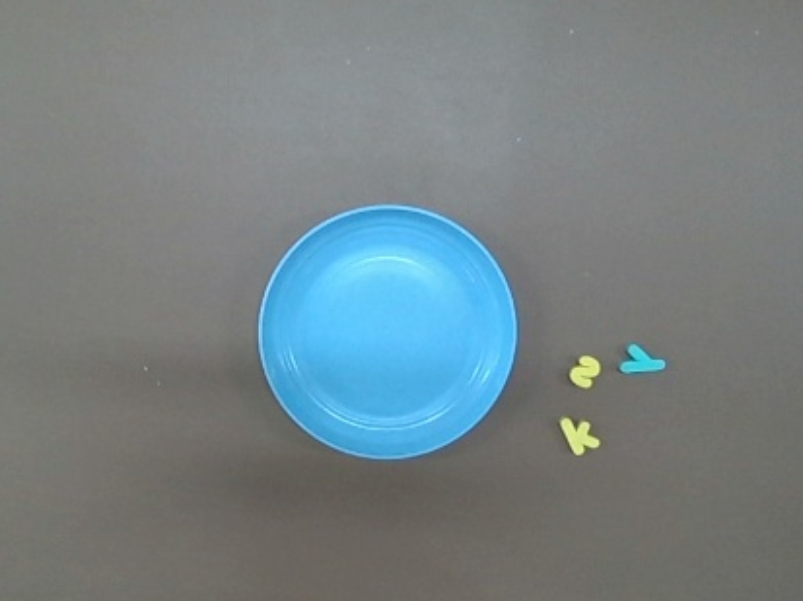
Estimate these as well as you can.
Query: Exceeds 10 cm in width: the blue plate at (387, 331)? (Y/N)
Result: Y
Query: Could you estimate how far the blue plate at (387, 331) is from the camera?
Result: 59.7 cm
